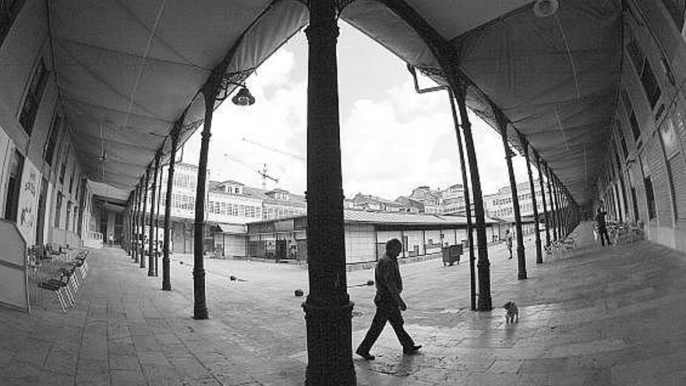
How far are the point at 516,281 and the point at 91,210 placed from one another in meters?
37.2

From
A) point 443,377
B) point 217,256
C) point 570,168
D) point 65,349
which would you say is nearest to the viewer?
point 443,377

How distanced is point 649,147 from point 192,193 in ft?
176

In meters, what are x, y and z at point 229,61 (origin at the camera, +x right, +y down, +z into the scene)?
(-2.38, -2.75, 7.80)

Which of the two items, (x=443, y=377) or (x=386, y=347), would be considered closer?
(x=443, y=377)

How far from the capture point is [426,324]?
6539 mm

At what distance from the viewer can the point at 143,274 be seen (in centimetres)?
1578

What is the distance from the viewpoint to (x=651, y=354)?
3588mm

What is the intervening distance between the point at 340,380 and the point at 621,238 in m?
16.4

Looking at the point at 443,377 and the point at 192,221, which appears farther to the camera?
the point at 192,221

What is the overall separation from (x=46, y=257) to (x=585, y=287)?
1484 centimetres

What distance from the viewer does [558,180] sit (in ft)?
89.0

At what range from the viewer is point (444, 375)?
12.8ft

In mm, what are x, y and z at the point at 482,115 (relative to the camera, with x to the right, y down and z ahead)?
(4458, -2484, 11844)

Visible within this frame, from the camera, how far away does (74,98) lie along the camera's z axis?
11.7m

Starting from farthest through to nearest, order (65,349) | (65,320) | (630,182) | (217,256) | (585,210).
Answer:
(585,210)
(217,256)
(630,182)
(65,320)
(65,349)

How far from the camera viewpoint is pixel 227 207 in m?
53.3

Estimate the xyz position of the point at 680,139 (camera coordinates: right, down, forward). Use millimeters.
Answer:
(7015, -1119, 7734)

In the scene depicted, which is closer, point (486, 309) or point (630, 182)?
point (486, 309)

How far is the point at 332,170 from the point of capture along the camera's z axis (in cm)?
356

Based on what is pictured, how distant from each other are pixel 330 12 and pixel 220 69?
4944 millimetres

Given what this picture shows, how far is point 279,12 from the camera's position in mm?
6789

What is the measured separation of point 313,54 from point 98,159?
797 inches
